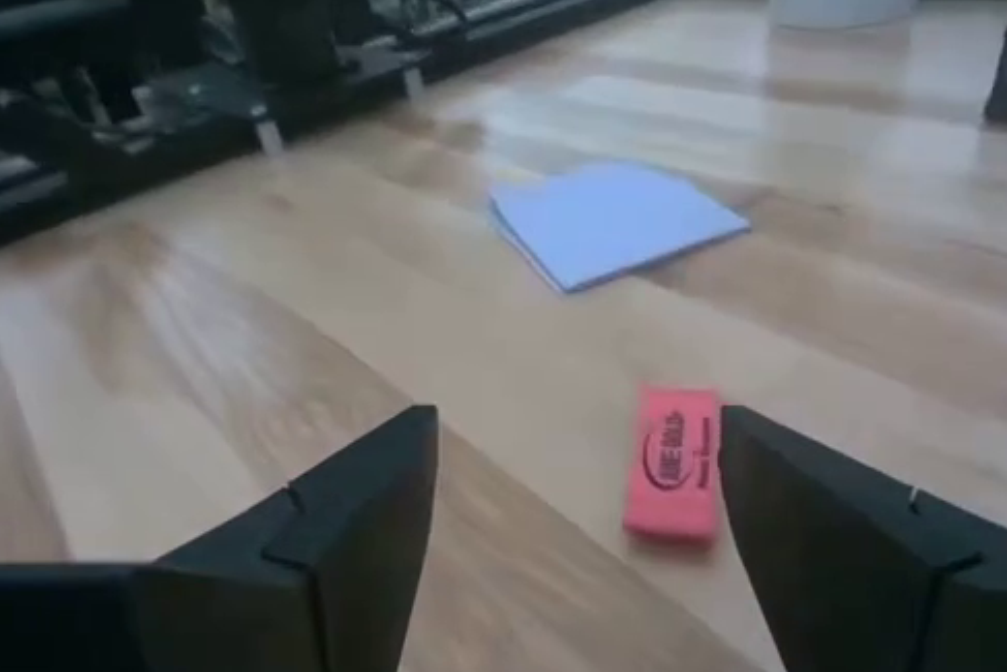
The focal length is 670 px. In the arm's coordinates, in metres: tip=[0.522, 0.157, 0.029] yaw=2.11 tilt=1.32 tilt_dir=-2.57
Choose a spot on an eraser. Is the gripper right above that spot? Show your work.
Eraser: pixel (673, 464)
Going straight down, the gripper lands at: (600, 588)
Offset right in the picture ≈ 0.018 m
Offset up in the picture ≈ 0.025 m
Picture right, in the arm's axes = (cos(yaw), sin(yaw)) = (cos(2.11), sin(2.11)) = (-0.513, 0.858)
Picture up, in the arm's axes = (-sin(yaw), cos(yaw)) = (-0.858, -0.513)
Move = offset right · picture right + offset up · picture up = 0.018 · (-0.513, 0.858) + 0.025 · (-0.858, -0.513) = (-0.031, 0.003) m
Target = tip + move = (0.522, 0.157) + (-0.031, 0.003) = (0.491, 0.160) m
Distance to move = √((-0.031)² + 0.003²) = 0.031 m
Lined up (within 0.02 m)? 0.031 ≥ 0.02, so no
